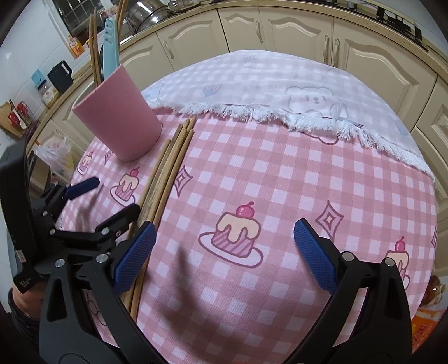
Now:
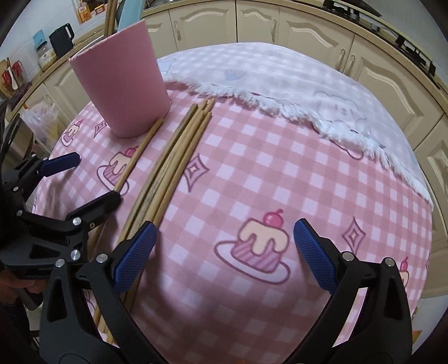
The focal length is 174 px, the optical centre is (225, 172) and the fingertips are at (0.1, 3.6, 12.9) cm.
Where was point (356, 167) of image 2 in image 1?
[329, 152]
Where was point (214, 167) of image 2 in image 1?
[196, 175]
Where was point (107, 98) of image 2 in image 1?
[107, 133]
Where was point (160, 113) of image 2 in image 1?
[154, 136]
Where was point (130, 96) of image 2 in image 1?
[124, 129]
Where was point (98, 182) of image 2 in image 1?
[112, 200]
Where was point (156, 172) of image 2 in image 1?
[153, 185]
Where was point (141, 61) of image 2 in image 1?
[128, 101]
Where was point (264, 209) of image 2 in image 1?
[237, 203]
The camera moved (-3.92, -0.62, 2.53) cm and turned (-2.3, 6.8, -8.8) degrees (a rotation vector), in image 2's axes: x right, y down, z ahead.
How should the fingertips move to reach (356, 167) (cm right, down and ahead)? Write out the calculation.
Same point in image 1: (329, 152)
Lens distortion: too large to triangulate
Depth by eye ≈ 13.0 cm
Right of the camera ≈ 12.4 cm
Down from the camera ≈ -0.5 cm
From the fingertips = (right, down, depth) - fingertips = (12.4, -0.5, 13.0) - (0.1, 3.6, 12.9) = (12.3, -4.1, 0.1) cm
Would the fingertips close on that exact spot? no
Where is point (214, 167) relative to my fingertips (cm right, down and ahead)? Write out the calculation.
Same point in image 1: (196, 175)
Lens distortion: small
With the camera's turn undone = (196, 175) rotated by (2.3, -6.8, 8.8) degrees = (175, 162)
Disparity in x = 175 - 214 = -39 px
Pixels from centre = 175 - 225 = -50 px
Depth = (focal length * move right - pixels from centre * move ahead) / disparity = (174 * (-3.92) - (-50) * 2.53) / (-39) = (-682.08 - (-126.5)) / (-39) = -555.58 / (-39) = 14.2 cm
Right of the camera = (x - centre x) * depth / focal length = (214 - 225) * 14.2 / 174 = -0.9 cm
Down from the camera = (y - centre y) * depth / focal length = (167 - 172) * 14.2 / 174 = -0.4 cm
From the fingertips = (right, down, depth) - fingertips = (-0.9, -0.4, 14.2) - (0.1, 3.6, 12.9) = (-1.0, -4.0, 1.3) cm
Would the fingertips close on that exact spot? no
